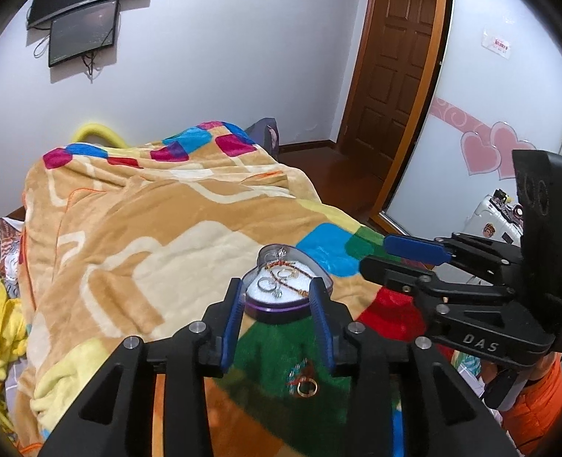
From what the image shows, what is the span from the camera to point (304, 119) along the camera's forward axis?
1833 mm

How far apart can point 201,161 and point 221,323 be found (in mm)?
641

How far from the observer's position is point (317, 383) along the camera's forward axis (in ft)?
0.586

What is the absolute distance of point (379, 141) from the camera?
1730mm

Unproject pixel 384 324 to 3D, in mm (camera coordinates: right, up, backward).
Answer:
(123, -114, -233)

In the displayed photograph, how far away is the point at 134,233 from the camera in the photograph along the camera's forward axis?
0.915 ft

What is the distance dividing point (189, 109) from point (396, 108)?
154.8 cm

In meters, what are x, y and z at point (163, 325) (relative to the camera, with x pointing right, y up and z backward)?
(-0.127, -0.106, -0.206)

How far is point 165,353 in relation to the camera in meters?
0.066

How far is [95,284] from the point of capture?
0.208m

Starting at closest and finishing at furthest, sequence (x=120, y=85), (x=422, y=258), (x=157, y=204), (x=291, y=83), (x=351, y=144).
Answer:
(x=422, y=258), (x=157, y=204), (x=120, y=85), (x=291, y=83), (x=351, y=144)

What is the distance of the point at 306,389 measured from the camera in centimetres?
17.4

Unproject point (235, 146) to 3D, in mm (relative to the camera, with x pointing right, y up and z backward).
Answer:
(-144, 262, -686)

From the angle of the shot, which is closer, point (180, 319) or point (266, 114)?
point (180, 319)

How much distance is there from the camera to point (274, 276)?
25.7 centimetres

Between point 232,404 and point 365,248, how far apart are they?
28.8 centimetres

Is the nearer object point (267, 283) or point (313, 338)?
point (313, 338)

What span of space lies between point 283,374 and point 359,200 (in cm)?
154.1

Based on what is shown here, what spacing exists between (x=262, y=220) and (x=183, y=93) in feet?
3.995

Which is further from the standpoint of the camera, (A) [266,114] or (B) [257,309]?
(A) [266,114]

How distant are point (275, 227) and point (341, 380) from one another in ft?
0.769

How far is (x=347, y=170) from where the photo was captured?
191.2cm

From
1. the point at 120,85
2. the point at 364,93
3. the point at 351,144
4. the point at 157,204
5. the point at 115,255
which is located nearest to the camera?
the point at 115,255
